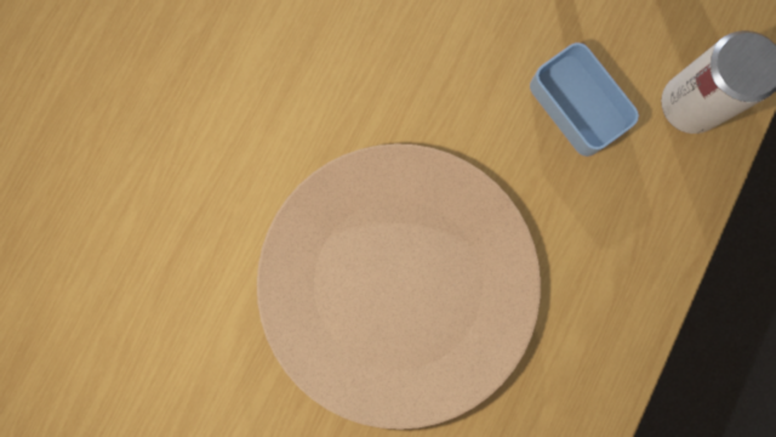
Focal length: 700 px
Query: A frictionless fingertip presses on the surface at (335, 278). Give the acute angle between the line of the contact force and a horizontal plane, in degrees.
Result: 90
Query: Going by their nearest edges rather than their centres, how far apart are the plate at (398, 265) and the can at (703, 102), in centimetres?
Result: 19.1
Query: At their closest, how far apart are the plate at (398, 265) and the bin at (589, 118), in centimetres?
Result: 9.4
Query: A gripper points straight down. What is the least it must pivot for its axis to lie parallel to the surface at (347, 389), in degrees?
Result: 63
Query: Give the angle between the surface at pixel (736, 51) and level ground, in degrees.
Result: 0
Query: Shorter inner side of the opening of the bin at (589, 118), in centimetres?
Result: 5.9
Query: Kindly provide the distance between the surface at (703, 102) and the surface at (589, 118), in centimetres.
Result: 11.6
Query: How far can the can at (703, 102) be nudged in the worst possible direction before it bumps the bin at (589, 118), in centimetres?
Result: 3.9
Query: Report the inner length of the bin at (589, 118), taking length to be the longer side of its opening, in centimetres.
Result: 9.9
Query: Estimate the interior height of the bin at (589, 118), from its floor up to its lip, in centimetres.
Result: 3.2
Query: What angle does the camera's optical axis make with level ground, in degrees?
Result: 83
